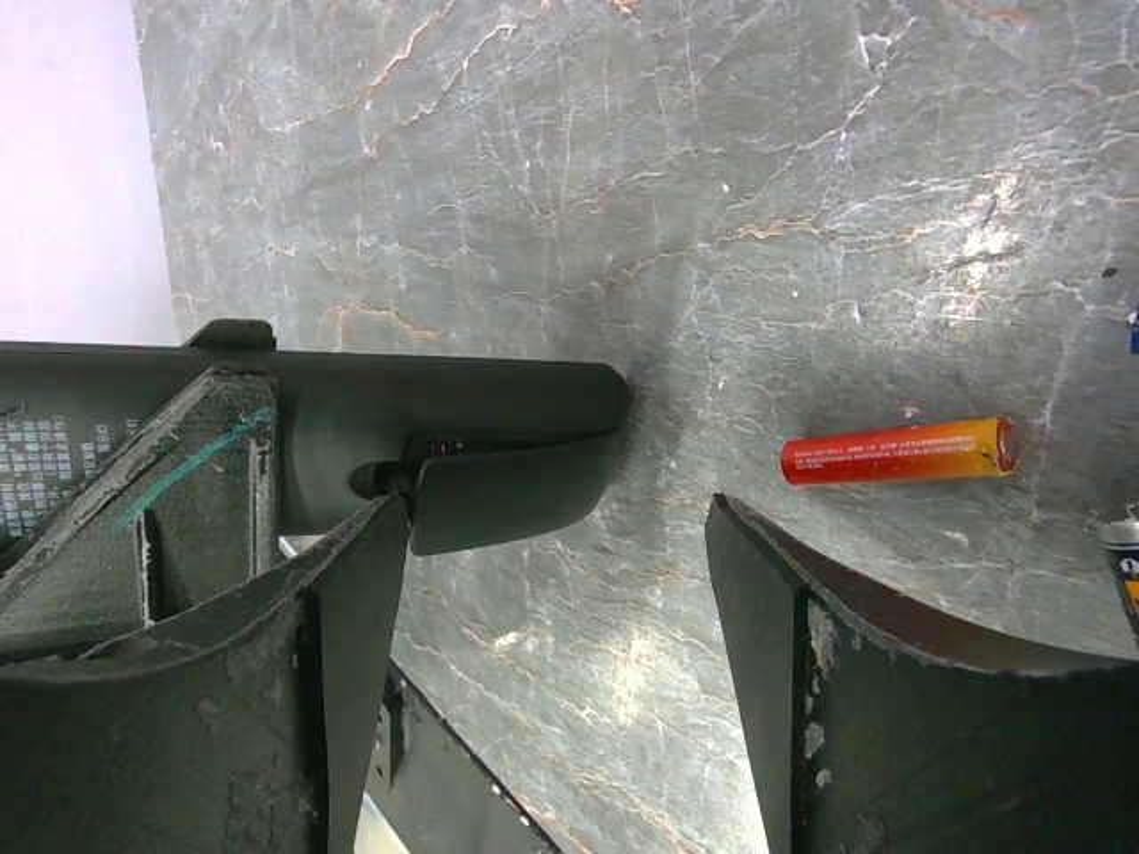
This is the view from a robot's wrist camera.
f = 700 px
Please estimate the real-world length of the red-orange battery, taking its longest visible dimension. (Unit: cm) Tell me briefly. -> Around 4.3 centimeters long.
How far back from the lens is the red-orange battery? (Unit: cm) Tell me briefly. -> Approximately 12.0 centimeters.
